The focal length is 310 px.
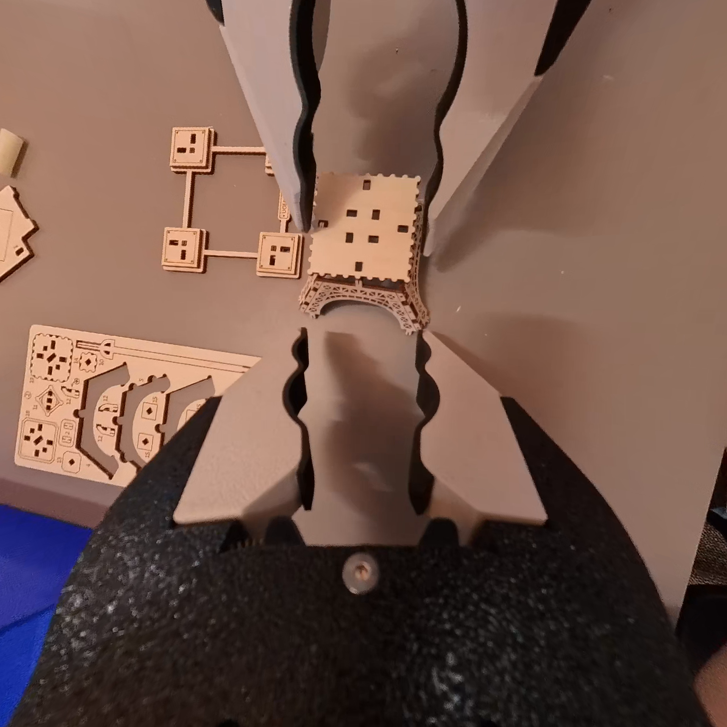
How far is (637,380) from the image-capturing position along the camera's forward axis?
0.510ft

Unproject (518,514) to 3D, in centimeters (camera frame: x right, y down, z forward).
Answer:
(3.2, 3.1, 6.3)

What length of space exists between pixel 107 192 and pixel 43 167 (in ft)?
0.16

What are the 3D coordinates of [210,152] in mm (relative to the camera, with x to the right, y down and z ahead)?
(-89, -124, 178)

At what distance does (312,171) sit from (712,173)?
0.20m

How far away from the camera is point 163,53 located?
184 millimetres

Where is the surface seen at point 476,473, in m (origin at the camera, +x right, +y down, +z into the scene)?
(0.026, 0.025, 0.071)

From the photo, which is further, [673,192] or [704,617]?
[704,617]

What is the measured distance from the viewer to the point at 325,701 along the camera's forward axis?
0.04 metres

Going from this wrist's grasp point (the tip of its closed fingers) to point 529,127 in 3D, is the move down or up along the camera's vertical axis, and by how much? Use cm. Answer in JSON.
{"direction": "up", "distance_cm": 11.0}

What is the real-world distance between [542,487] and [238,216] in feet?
0.64

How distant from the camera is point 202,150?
176 millimetres

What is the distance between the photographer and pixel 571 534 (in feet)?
0.20

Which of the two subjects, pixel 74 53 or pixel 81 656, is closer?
pixel 81 656

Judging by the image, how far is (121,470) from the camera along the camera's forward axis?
18.5 centimetres

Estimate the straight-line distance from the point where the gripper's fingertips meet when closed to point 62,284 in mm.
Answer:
197

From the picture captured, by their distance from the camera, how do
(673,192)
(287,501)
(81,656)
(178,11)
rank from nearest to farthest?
(81,656)
(287,501)
(673,192)
(178,11)

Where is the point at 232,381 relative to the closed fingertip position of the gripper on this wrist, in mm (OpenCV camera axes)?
(-76, 25, 25)

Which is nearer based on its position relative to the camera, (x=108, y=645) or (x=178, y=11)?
(x=108, y=645)

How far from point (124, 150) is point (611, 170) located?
0.912 feet

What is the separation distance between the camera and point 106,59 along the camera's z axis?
0.19 m

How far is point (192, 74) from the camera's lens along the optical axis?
182mm

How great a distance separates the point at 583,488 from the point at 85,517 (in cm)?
26.4

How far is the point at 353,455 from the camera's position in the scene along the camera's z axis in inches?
6.80

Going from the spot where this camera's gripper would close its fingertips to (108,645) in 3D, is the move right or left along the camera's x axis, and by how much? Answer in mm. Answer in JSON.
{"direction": "left", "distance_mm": 37}

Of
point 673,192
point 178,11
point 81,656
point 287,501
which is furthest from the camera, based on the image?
point 178,11
